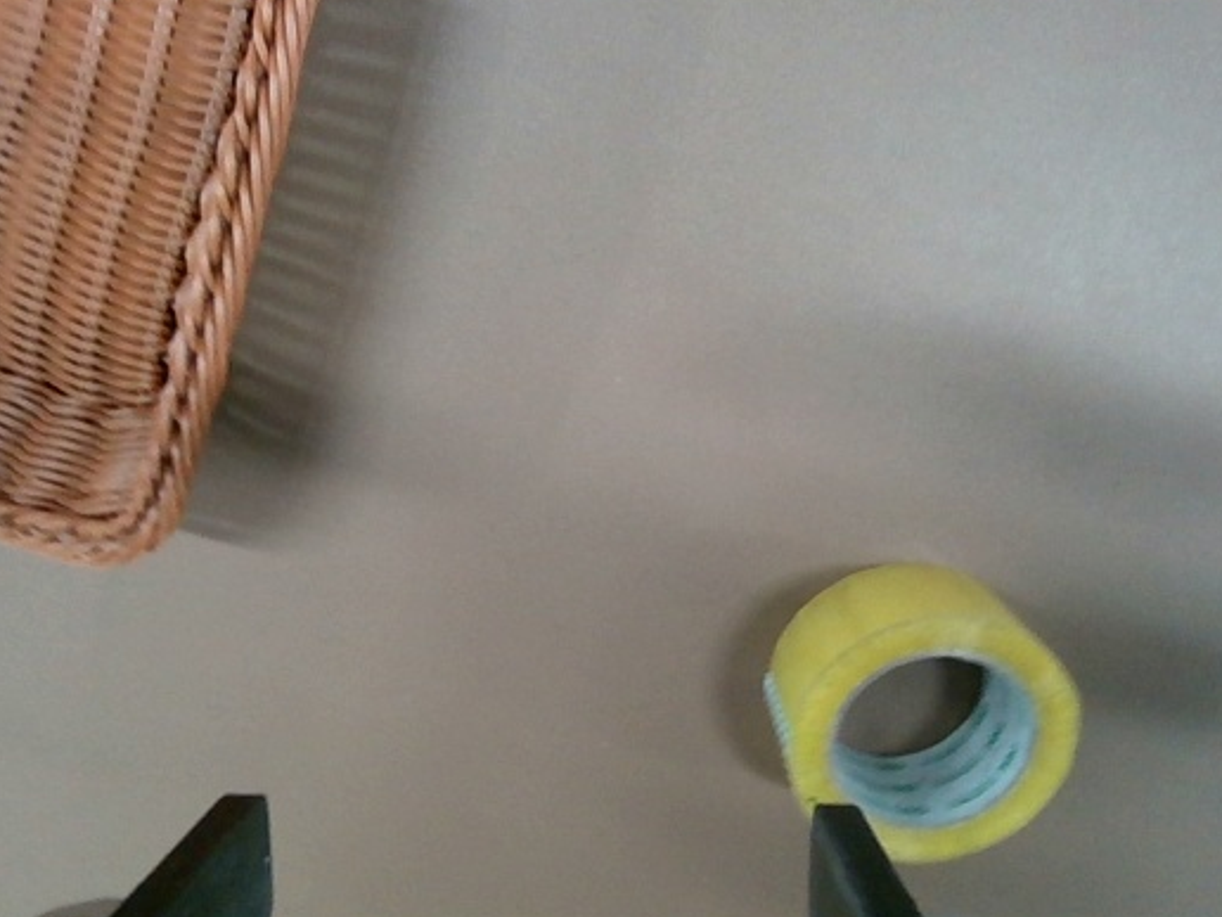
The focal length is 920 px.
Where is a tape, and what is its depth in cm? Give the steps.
Location: (948, 802)
Edges: (804, 607), (1023, 826)
Apparent size = √((1023 - 804)² + (826 - 607)²) = 310 px
True size ≈ 12.1 cm
Depth = focal length × true size / apparent size = 920 × 12.1 / 310 = 35.9 cm
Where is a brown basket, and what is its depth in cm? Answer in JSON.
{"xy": [62, 98], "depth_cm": 31.3}
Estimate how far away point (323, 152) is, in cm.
32.6
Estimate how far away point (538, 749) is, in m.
0.408
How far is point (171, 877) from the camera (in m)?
0.123
